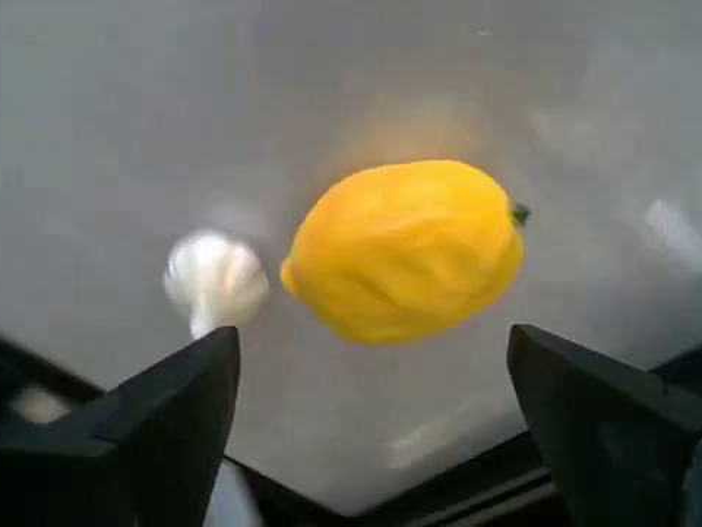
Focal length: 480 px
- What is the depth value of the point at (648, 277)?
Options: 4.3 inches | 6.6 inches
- 6.6 inches
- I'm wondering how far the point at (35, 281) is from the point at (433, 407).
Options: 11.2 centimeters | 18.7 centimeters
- 18.7 centimeters
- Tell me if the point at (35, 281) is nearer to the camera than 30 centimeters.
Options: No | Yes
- Yes
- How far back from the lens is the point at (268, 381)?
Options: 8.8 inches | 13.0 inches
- 8.8 inches
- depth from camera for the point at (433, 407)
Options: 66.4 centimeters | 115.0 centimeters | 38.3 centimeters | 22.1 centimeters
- 22.1 centimeters
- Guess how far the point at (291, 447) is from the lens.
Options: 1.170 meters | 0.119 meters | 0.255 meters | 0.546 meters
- 0.255 meters
